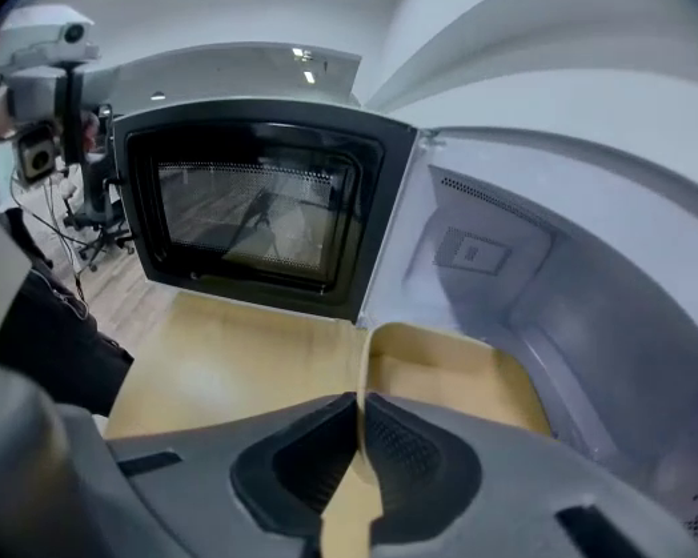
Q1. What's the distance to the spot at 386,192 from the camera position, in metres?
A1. The depth is 0.180 m.

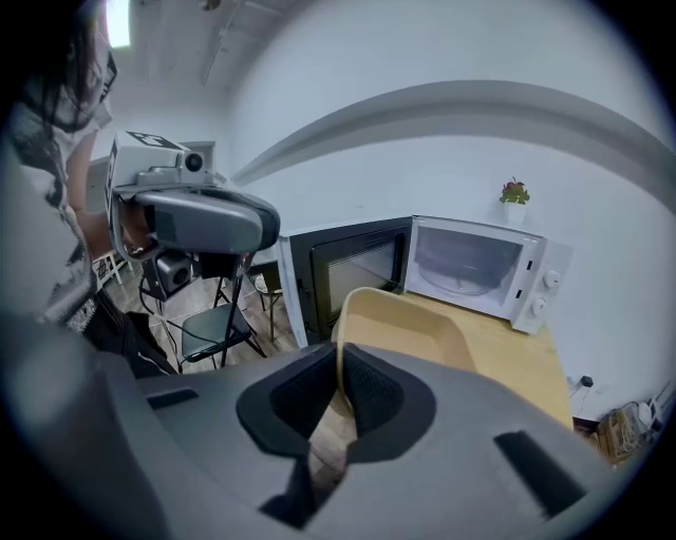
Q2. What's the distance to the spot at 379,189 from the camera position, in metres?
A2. The depth is 0.779 m.

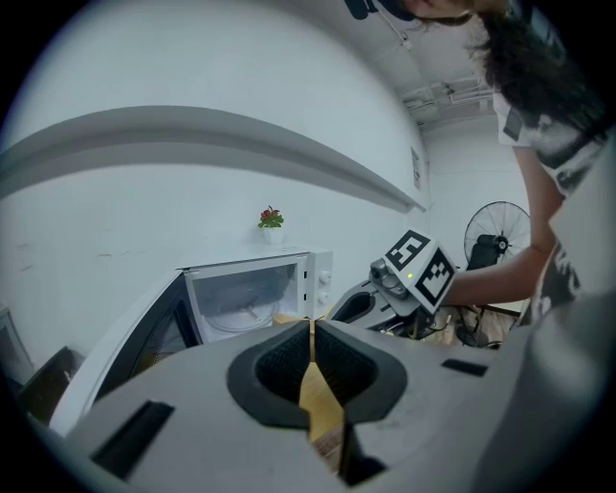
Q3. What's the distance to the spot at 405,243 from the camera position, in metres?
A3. The depth is 0.171 m.

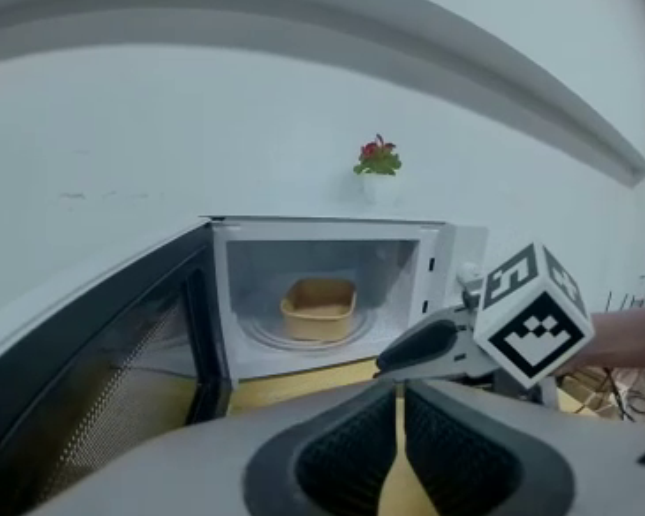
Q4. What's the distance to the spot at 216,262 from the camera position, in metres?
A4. The depth is 0.326 m.

